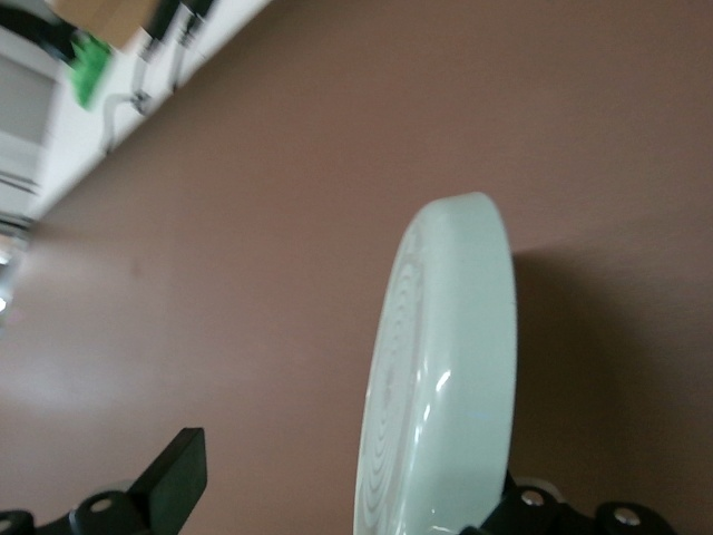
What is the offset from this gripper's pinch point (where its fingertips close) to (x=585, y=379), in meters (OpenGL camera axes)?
(0.122, 0.009, -0.048)

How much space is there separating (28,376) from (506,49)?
944mm

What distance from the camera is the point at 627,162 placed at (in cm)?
22.1

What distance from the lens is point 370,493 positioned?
0.185 metres

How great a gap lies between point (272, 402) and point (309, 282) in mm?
104

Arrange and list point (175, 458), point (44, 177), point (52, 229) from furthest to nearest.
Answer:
point (44, 177) → point (52, 229) → point (175, 458)

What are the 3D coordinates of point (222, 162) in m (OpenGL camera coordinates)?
(-0.159, 0.127, -0.497)

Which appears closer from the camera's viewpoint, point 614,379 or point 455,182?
point 614,379

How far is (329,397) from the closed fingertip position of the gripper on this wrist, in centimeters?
15.7

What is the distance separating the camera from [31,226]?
3.340 ft

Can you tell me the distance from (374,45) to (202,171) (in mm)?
268

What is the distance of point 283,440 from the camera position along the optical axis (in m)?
0.338

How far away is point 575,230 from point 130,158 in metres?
0.687

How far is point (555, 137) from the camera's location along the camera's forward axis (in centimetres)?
24.9

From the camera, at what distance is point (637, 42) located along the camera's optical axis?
23.0 centimetres

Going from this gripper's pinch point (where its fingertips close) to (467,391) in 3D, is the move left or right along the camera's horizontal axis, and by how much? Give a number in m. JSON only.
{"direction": "right", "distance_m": 0.039}

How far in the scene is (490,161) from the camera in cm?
27.3

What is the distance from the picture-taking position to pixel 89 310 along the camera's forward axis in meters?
0.668

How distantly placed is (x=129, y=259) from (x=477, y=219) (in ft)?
1.932

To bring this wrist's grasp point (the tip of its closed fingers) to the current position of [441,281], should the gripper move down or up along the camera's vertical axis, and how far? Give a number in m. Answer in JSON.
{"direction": "up", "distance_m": 0.059}

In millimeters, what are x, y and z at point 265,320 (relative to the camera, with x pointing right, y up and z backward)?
(-84, -43, -384)

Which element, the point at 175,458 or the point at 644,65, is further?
the point at 644,65

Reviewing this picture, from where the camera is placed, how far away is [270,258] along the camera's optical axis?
1.314 feet

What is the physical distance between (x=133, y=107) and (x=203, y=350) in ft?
1.709

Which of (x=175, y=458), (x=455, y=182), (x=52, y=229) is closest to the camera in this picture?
(x=175, y=458)

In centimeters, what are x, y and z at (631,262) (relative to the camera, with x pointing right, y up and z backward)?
(13.3, 0.5, -21.0)
